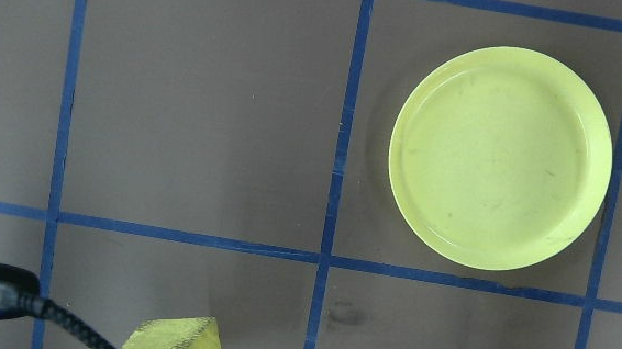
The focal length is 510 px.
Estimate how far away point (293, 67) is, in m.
0.43
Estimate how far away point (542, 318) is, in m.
0.45
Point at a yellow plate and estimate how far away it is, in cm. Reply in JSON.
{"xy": [500, 148], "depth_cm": 43.1}
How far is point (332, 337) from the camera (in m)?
0.45
